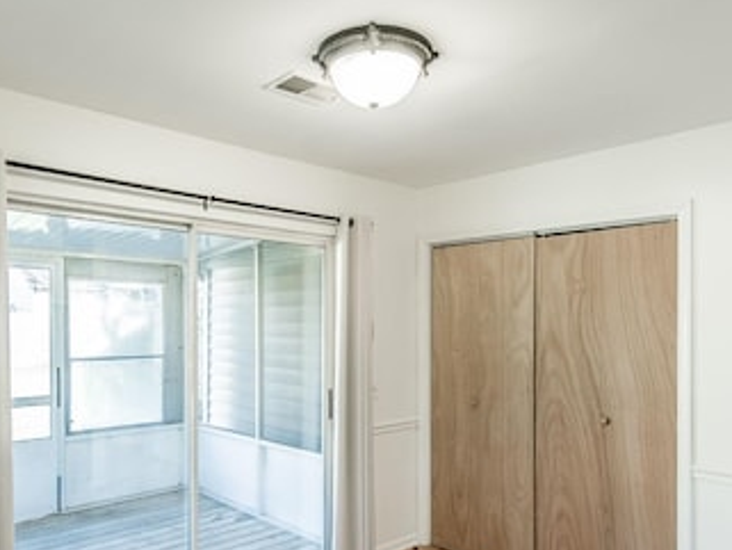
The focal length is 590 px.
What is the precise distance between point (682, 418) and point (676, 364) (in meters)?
0.27

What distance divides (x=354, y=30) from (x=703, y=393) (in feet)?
7.65

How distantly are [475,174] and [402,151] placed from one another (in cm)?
72

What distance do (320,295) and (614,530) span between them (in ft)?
7.00

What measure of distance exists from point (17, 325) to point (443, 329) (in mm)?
2561

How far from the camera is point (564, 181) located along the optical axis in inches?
138

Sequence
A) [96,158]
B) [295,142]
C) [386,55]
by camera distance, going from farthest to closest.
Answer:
[295,142]
[96,158]
[386,55]

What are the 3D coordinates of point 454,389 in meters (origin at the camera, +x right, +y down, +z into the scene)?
(0.59, 0.78, 3.97)

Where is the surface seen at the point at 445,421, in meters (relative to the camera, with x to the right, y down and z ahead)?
(0.54, 1.01, 4.01)

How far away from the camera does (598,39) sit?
2101 millimetres

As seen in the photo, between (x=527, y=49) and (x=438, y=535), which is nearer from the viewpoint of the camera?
(x=527, y=49)

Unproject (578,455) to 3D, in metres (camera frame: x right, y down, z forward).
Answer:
(1.19, 1.02, 3.32)

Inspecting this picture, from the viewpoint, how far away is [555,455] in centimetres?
341

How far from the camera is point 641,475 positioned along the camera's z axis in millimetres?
3077

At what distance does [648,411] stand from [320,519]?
203 centimetres

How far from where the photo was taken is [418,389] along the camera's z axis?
164 inches

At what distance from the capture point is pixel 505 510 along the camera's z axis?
3616 millimetres

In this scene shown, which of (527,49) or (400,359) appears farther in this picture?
(400,359)

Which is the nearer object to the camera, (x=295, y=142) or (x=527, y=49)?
(x=527, y=49)

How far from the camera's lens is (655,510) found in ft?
9.88

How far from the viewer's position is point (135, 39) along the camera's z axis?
2076mm

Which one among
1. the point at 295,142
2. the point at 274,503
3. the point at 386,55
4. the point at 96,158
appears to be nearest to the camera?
the point at 386,55

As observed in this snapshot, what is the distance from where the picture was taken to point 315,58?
2183mm
